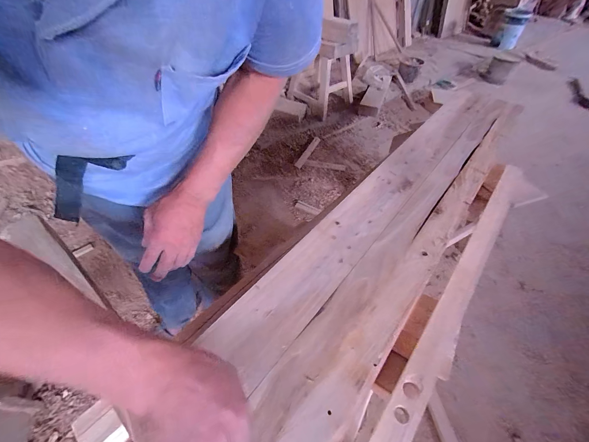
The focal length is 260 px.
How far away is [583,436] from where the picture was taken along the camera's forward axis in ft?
2.876

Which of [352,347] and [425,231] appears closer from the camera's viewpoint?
[352,347]

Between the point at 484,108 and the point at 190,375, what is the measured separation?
4.177ft

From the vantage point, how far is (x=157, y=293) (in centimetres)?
92.6

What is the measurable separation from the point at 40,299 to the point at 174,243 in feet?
0.748

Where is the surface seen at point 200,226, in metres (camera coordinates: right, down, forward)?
(-0.168, 0.010, 0.474)

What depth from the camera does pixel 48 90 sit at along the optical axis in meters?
0.203

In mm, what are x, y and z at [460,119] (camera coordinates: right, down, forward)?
(618, -377, 979)

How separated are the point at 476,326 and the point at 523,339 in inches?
6.28

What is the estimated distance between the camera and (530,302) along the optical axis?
126.2 cm

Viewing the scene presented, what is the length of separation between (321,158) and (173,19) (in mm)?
1780

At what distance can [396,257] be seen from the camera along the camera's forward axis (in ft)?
1.725

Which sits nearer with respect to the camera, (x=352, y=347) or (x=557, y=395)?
(x=352, y=347)

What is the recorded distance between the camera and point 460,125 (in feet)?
3.072

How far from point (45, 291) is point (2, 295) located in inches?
0.94

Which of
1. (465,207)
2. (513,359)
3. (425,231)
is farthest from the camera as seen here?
(513,359)

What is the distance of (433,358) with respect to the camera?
52.9 cm

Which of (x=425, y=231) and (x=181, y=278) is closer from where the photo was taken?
(x=425, y=231)

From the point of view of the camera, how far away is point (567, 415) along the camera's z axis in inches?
36.03

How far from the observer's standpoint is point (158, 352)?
250mm

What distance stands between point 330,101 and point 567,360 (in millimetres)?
2173

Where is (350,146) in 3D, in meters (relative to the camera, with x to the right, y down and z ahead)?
(0.447, -0.591, 2.093)

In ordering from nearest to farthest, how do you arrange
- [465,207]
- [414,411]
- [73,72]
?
[73,72], [414,411], [465,207]
